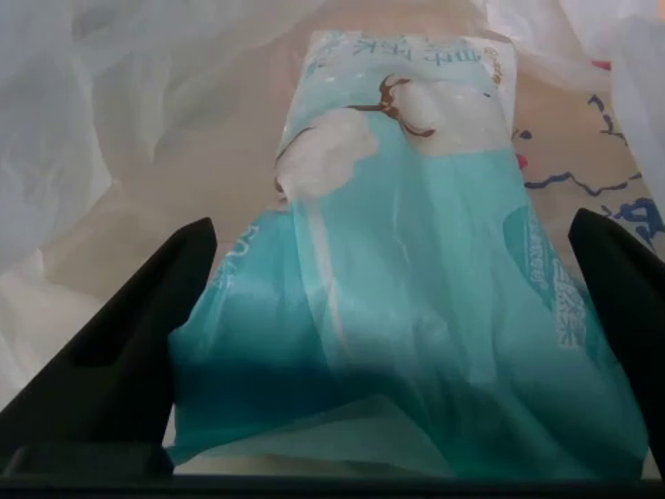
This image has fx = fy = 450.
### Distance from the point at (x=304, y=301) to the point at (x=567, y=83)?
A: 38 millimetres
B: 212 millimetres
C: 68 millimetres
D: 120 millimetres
B

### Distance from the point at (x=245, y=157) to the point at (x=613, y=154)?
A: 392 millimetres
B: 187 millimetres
B

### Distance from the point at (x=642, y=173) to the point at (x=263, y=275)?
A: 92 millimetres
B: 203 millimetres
B

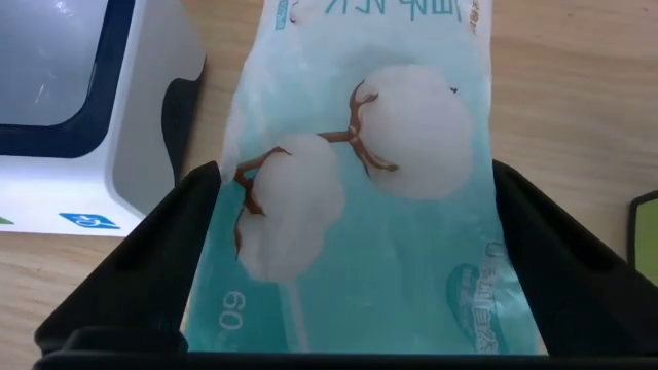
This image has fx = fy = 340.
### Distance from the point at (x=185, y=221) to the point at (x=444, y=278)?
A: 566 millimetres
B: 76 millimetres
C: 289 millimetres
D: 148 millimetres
B

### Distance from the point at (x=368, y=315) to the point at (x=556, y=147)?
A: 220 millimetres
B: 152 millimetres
B

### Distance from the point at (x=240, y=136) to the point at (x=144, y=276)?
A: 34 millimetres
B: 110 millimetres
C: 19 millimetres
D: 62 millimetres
D

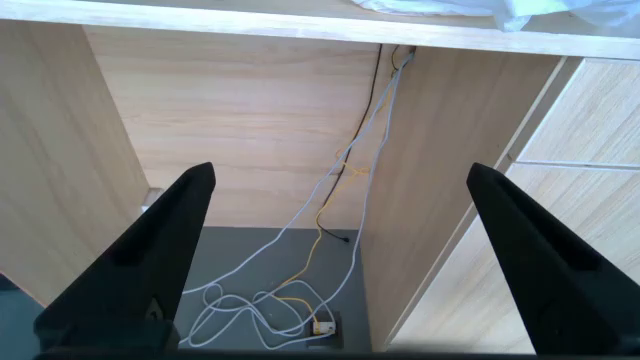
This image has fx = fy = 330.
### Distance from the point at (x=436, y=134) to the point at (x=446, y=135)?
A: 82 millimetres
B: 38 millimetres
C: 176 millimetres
B

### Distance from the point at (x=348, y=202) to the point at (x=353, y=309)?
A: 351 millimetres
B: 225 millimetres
A

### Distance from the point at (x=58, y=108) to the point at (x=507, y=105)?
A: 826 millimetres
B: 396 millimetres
A

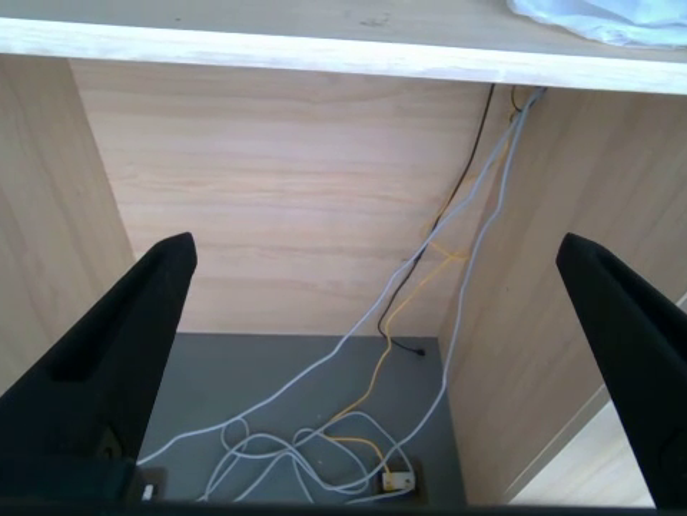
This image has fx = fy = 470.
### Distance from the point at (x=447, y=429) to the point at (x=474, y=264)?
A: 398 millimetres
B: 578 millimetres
A

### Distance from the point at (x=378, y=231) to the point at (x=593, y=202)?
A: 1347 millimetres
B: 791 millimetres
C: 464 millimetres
C

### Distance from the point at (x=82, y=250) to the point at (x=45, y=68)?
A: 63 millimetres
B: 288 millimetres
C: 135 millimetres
B

